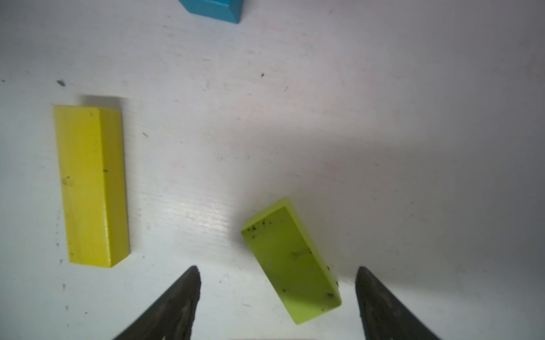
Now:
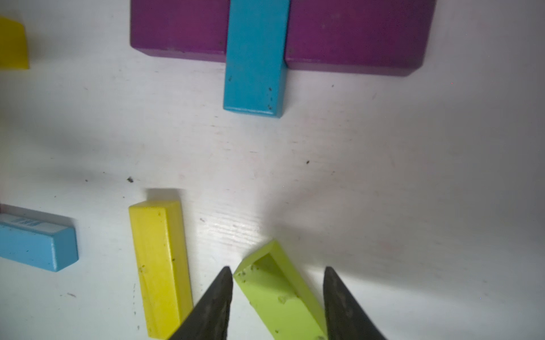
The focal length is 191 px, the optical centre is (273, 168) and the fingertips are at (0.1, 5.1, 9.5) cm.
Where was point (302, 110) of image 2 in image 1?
[261, 18]
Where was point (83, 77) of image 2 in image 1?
out of view
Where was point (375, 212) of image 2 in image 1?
[323, 132]
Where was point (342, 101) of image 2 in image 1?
[301, 12]
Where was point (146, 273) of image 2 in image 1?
[70, 186]
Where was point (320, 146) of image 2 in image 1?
[276, 59]
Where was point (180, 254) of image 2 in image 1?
[115, 168]
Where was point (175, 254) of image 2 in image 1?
[108, 166]
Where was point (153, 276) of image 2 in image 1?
[80, 191]
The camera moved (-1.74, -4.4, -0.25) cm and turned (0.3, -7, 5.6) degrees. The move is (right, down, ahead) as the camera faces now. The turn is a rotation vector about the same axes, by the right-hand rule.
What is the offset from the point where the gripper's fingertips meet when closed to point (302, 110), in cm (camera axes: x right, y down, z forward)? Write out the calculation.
In image 1: (261, 18)
Lens distortion: small
Corrected for the turn = (261, 18) rotated by (-0.3, 7, -5.6) degrees = (270, 21)
Disparity in y = 21 − 110 = -89 px
Pixels from centre = 21 − 168 = -147 px
Depth = (focal length × move down − pixels from centre × move ahead) / disparity = (191 × (-4.4) − (-147) × (-0.25)) / (-89) = (-840.4 − 36.75) / (-89) = -877.15 / (-89) = 9.9 cm
Right of the camera ≈ 1.5 cm
Down from the camera ≈ -2.8 cm
Offset = (right, down, depth) − fingertips = (1.5, -2.8, 9.9) − (0.1, 5.1, 9.5) = (1.4, -7.9, 0.4) cm
Would closing now pinch that exact spot? no
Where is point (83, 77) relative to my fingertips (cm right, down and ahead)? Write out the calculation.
In image 1: out of view, so can't triangulate
Depth ≈ 13.1 cm
Right of the camera ≈ -13.0 cm
Down from the camera ≈ -5.9 cm
Offset = (right, down, depth) − fingertips = (-13.0, -5.9, 13.1) − (0.1, 5.1, 9.5) = (-13.1, -11.0, 3.6) cm
Would closing now pinch that exact spot? no
